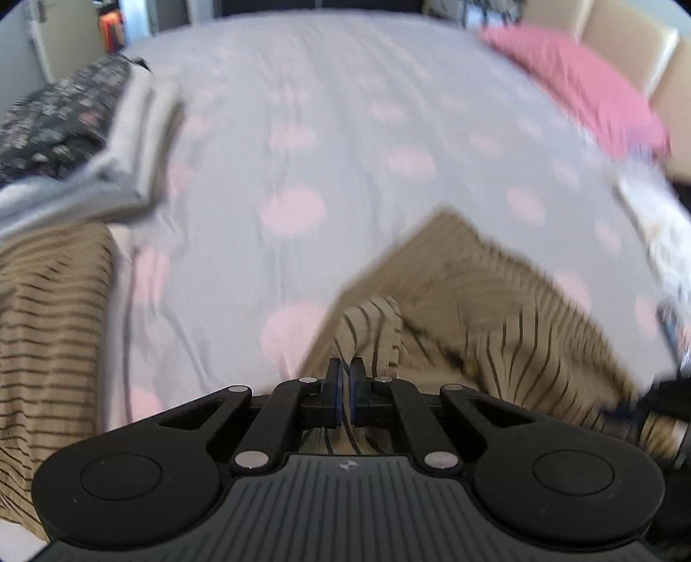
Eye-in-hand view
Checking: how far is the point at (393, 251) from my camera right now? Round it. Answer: Roughly 30cm from the viewpoint.
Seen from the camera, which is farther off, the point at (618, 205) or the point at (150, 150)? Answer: The point at (618, 205), it's more distant.
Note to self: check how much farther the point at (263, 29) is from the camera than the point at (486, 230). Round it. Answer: Roughly 30cm farther from the camera.
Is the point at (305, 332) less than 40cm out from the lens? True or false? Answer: true
